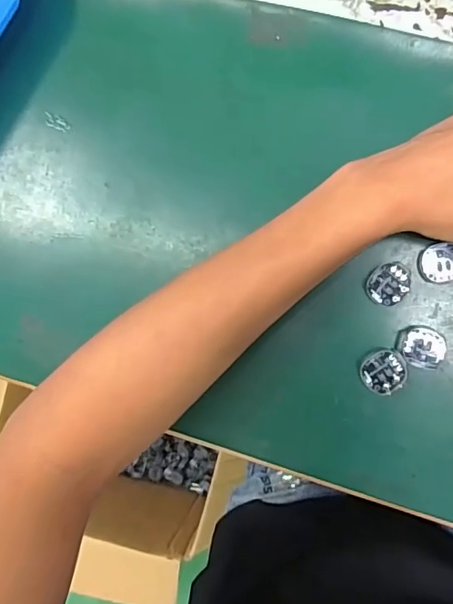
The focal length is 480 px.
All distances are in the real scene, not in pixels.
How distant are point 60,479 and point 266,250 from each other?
15.8 cm

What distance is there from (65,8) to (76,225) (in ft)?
0.525

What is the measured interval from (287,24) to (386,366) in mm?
235

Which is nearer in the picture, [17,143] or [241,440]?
[241,440]

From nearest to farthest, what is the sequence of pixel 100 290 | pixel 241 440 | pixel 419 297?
pixel 419 297 → pixel 241 440 → pixel 100 290

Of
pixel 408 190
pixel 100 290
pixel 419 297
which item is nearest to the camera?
pixel 408 190

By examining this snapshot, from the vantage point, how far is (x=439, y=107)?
29.2 centimetres

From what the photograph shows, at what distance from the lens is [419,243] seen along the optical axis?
11.09 inches

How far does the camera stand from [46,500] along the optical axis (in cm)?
26.3

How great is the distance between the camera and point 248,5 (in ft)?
1.012

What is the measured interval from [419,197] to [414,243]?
0.146 ft

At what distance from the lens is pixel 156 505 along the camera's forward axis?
99.9cm

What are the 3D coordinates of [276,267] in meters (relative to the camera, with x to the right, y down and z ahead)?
(0.028, -0.020, 0.263)

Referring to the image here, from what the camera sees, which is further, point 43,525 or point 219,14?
point 219,14

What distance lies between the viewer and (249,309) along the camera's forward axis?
0.864 feet

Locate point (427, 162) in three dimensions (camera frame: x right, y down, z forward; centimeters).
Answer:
(10.9, -7.6, 24.2)

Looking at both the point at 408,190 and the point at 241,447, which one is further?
the point at 241,447

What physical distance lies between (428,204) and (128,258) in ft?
0.658

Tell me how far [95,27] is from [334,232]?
0.239 m

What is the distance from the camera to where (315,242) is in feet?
0.847

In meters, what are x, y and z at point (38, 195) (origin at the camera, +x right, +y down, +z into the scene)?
(-0.130, -0.077, 0.354)

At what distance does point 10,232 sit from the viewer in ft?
1.174

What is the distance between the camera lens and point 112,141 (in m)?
0.343
